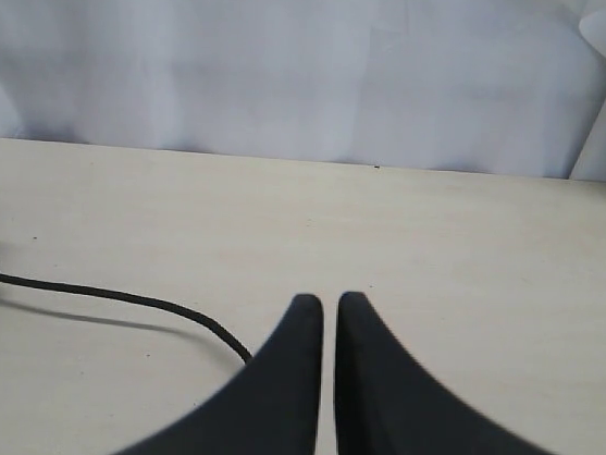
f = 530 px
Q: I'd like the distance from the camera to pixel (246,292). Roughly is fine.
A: About 47 centimetres.
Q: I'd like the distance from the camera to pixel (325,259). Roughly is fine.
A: About 53 centimetres.
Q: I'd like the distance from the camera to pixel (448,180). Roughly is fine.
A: About 72 centimetres.
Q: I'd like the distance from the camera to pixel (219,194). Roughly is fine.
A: About 62 centimetres.
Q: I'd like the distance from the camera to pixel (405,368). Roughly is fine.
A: About 8 centimetres.
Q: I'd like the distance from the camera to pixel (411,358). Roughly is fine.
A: About 9 centimetres.
